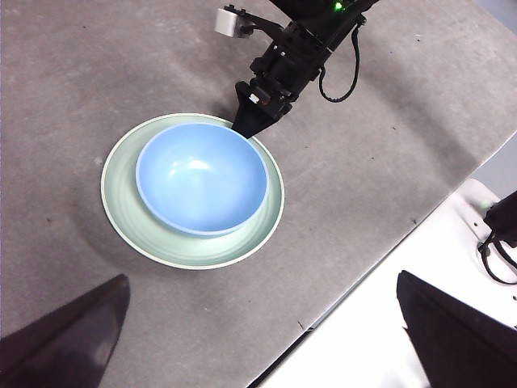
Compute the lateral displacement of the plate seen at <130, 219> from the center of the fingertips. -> left: 5.6 inches
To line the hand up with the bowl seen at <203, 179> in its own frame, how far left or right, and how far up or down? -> left: 2.9 inches, down: 2.5 inches
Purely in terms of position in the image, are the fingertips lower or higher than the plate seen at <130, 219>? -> lower
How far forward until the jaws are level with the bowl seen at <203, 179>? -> about 12.2 inches
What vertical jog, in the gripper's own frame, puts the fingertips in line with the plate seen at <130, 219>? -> down: 3.5 inches
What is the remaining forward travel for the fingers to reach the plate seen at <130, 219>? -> about 9.7 inches
